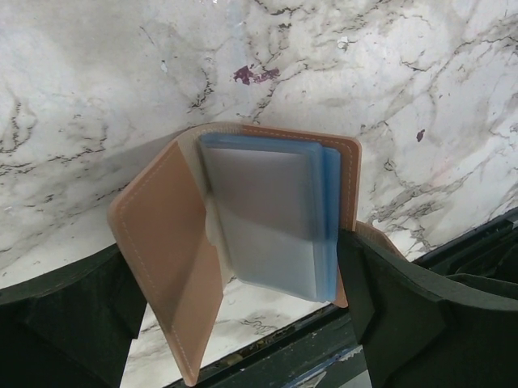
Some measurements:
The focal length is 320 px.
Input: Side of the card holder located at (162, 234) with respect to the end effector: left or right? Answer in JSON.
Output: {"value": "left"}
